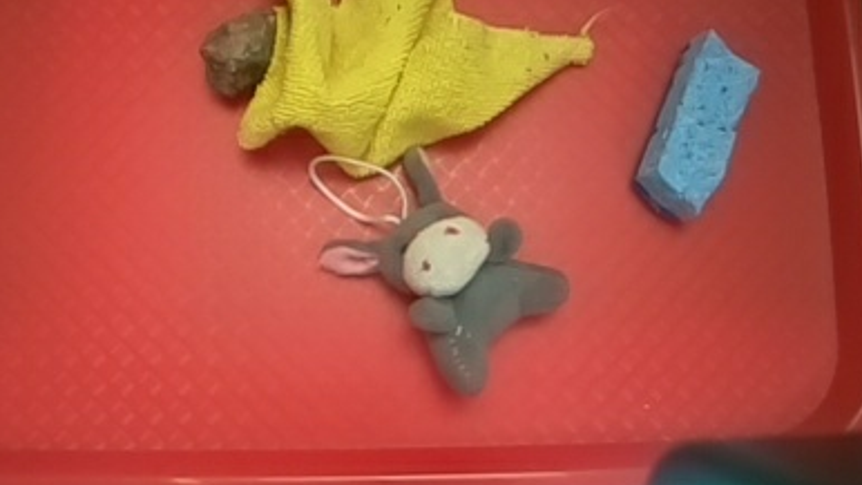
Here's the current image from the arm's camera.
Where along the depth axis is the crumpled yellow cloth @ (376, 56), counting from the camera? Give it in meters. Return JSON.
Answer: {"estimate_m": 0.277}
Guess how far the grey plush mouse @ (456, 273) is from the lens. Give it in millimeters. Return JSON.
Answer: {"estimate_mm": 265}
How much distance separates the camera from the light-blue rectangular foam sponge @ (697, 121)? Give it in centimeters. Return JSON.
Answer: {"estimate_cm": 28.6}
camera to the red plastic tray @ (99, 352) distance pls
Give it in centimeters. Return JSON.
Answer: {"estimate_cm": 29.6}
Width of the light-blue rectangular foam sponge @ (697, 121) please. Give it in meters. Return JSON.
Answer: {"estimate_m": 0.031}
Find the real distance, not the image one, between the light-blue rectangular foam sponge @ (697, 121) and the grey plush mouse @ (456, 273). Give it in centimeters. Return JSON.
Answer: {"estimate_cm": 11.7}
